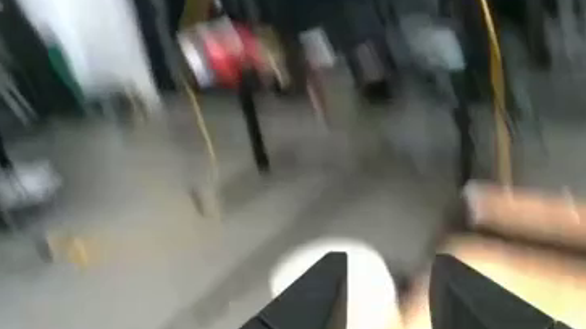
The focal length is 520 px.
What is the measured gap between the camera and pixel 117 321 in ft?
7.600

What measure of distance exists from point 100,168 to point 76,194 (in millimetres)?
413

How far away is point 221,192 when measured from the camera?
3260 millimetres

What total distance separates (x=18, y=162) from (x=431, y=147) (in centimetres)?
287.3

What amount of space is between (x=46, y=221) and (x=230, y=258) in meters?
1.452

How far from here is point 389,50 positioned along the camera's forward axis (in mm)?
3027

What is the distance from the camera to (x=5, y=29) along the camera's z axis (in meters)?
3.628

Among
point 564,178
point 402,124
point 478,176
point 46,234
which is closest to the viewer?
point 564,178

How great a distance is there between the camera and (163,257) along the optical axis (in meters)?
2.722

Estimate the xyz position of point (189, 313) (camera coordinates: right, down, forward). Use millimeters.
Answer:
(-436, 639, 2250)

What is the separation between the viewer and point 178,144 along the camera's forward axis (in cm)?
421.9

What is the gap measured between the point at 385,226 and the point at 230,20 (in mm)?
1723

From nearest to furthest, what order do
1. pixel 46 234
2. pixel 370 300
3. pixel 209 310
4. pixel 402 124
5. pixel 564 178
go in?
1. pixel 370 300
2. pixel 209 310
3. pixel 564 178
4. pixel 46 234
5. pixel 402 124

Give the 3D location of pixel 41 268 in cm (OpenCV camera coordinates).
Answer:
(-132.1, 55.3, 284.7)

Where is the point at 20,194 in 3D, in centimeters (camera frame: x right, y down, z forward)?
(-170.7, 19.2, 342.3)

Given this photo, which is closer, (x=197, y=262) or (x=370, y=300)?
(x=370, y=300)

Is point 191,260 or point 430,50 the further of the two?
point 430,50

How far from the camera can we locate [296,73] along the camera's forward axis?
3.324 metres

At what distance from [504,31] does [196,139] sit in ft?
8.097

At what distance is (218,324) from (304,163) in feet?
4.881

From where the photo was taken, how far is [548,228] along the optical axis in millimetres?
805

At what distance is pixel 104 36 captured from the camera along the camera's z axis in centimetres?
400.5

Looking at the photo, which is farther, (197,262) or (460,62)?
(460,62)
